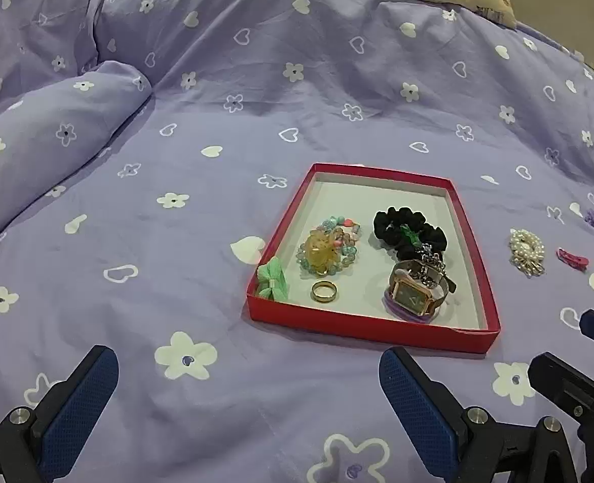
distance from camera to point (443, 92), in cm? 56.8
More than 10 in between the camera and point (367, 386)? no
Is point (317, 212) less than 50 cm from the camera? yes
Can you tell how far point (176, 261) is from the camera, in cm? 30.2
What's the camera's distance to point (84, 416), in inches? 2.6
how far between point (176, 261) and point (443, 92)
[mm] 619
